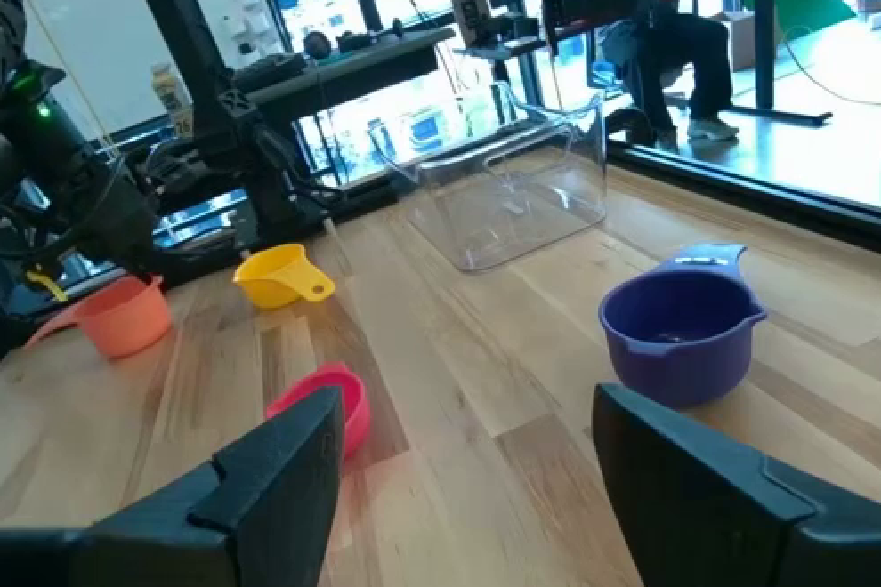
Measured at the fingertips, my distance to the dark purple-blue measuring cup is 10 inches.
